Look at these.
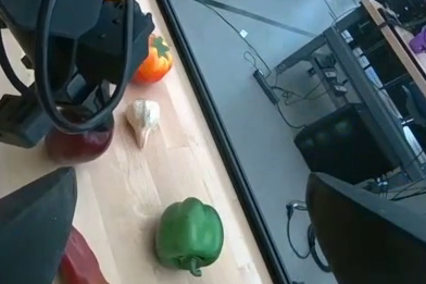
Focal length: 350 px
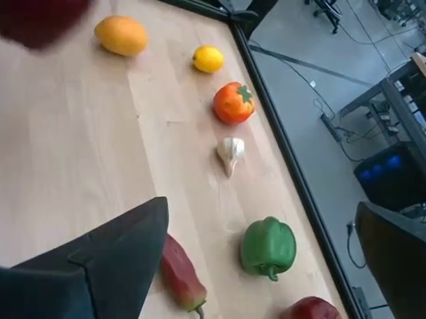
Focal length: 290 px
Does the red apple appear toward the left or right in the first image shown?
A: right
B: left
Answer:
B
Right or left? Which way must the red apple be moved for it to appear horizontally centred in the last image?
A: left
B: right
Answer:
B
